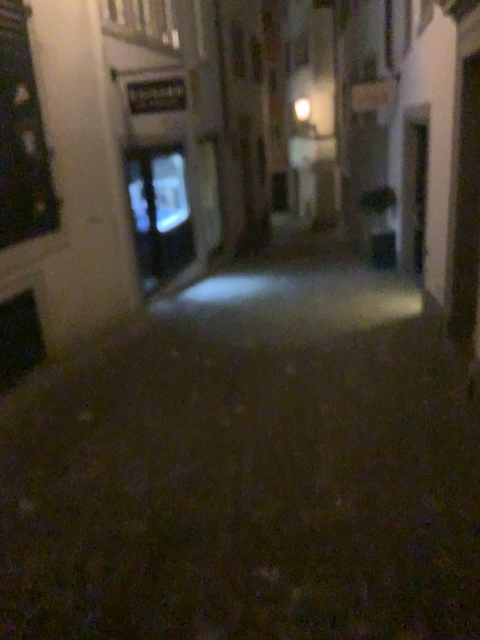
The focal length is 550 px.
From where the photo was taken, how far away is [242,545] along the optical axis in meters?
2.40

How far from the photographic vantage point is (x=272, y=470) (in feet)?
10.2

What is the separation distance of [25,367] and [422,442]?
3.06 metres

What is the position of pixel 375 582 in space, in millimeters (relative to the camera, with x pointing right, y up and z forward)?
(527, -1045, 2127)

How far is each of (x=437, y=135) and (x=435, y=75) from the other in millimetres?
469

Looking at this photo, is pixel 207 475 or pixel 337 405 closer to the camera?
pixel 207 475

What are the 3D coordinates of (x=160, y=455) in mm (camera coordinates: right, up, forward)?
(-480, -863, 3336)

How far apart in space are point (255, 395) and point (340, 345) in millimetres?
1118

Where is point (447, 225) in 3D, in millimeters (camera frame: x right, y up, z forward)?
(1755, 740, 4617)

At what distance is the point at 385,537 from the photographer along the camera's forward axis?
2.40 m

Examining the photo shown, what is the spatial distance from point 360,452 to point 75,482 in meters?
1.63

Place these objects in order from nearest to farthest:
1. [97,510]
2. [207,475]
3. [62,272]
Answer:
[97,510], [207,475], [62,272]

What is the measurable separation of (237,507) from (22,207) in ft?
9.70

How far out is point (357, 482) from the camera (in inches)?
113

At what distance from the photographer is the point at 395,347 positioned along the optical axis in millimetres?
4688

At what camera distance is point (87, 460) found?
3.28 meters

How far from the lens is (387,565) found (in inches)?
87.4

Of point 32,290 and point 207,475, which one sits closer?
point 207,475

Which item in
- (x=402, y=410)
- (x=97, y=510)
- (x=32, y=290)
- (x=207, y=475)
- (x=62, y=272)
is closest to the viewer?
(x=97, y=510)

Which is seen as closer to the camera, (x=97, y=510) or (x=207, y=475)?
(x=97, y=510)

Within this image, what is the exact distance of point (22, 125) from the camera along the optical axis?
14.4ft

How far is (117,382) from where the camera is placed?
4430mm

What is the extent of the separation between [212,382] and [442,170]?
259 centimetres
